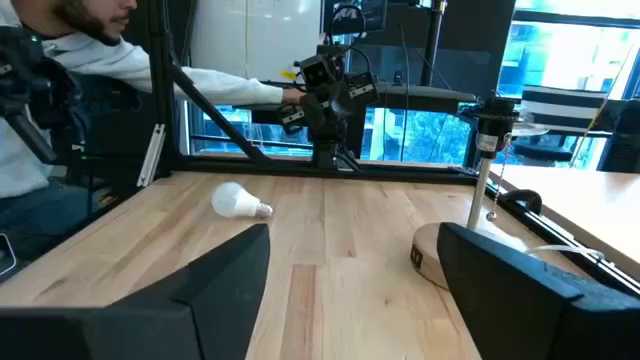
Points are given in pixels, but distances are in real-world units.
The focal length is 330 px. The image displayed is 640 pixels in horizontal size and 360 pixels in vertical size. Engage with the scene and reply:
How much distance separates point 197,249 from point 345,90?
35.0cm

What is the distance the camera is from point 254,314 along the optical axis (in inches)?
3.58

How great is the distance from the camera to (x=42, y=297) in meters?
0.337

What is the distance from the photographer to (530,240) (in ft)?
1.725

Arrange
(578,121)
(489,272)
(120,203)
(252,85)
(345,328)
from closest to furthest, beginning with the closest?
(489,272)
(345,328)
(120,203)
(252,85)
(578,121)

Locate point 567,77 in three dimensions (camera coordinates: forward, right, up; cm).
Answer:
(337.3, 253.9, 108.3)

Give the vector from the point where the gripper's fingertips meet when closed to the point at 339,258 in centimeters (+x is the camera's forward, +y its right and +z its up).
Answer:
(33.6, 0.8, -8.9)

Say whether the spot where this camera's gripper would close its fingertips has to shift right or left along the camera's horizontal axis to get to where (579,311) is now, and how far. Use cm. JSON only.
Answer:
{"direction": "right", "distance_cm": 3.2}

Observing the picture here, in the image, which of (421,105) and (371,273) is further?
(421,105)

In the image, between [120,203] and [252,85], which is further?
[252,85]

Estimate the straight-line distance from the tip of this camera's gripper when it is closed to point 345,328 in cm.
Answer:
25.2

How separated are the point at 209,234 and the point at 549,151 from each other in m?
3.610

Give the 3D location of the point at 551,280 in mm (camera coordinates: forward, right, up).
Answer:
(65, 46, -20)

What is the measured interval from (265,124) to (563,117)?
1993 mm

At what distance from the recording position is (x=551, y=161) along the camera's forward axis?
319.9cm

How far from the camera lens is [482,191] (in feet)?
1.336

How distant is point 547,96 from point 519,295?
2480 millimetres

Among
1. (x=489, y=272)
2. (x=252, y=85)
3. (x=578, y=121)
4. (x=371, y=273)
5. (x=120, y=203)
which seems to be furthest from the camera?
(x=578, y=121)

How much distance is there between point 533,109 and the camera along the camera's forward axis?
2.084 m

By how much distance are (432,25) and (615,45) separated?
10.345ft

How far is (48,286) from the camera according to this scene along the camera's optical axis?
35.2 centimetres

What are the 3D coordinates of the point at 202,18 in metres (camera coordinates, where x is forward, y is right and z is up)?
(2.750, -1.058, 1.386)

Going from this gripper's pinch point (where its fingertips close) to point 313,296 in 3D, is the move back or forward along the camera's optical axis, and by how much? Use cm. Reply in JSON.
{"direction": "forward", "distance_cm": 25.9}

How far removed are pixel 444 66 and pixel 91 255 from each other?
11.134ft

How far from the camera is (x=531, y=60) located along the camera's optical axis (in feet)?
10.994

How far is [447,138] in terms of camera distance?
2842 millimetres

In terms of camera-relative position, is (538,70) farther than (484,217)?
Yes
